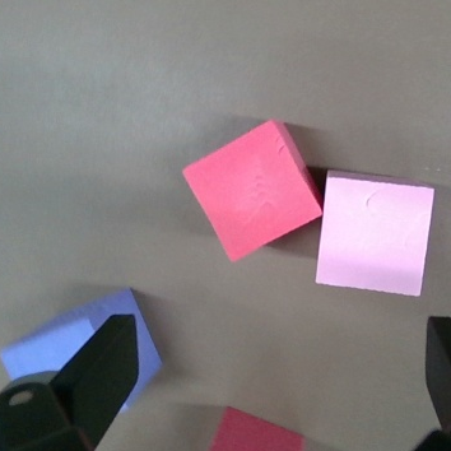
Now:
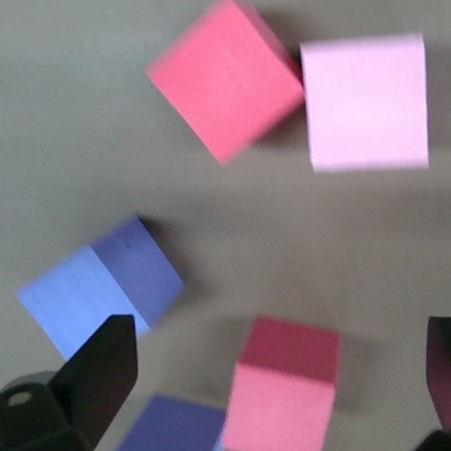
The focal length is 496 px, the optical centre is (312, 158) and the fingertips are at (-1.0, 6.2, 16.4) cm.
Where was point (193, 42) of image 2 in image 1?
[231, 155]
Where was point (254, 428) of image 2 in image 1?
out of view
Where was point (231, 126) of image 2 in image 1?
[249, 231]
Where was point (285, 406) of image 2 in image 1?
out of view
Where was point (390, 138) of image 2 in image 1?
[390, 265]
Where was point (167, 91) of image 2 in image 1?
[199, 192]
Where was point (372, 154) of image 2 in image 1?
[373, 279]
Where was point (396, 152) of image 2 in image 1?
[394, 279]
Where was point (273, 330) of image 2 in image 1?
[241, 424]
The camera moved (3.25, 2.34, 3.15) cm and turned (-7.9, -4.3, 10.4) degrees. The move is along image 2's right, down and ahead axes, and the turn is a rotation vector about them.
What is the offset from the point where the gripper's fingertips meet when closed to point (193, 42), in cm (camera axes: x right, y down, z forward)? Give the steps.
Same point in image 1: (231, 155)
Lens distortion: small
With the camera's turn undone = (231, 155) rotated by (7.9, 4.3, -10.4) degrees = (263, 98)
Disparity in x = 263 - 193 = 70 px
Pixels from centre = 263 - 312 = -49 px
Depth = (focal length × move right - pixels from centre × move ahead) / disparity = (496 × 3.25 - (-49) × 3.15) / 70 = (1612 - (-154.35)) / 70 = 1766.35 / 70 = 25.2 cm
Right of the camera = (x - centre x) × depth / focal length = (193 - 312) × 25.2 / 496 = -6.0 cm
Down from the camera = (y - centre y) × depth / focal length = (42 - 158) × 25.2 / 496 = -5.9 cm
Offset = (right, down, depth) - fingertips = (-6.0, -5.9, 25.2) - (-1.0, 6.2, 16.4) = (-5.0, -12.1, 8.8) cm
Between the fingers? no
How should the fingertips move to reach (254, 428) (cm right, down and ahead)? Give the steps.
Same point in image 1: out of view, so can't triangulate
Estimated depth ≈ 29.0 cm
Right of the camera ≈ -3.4 cm
Down from the camera ≈ 16.0 cm
Offset = (right, down, depth) - fingertips = (-3.4, 16.0, 29.0) - (-1.0, 6.2, 16.4) = (-2.4, 9.8, 12.6) cm
Between the fingers? no
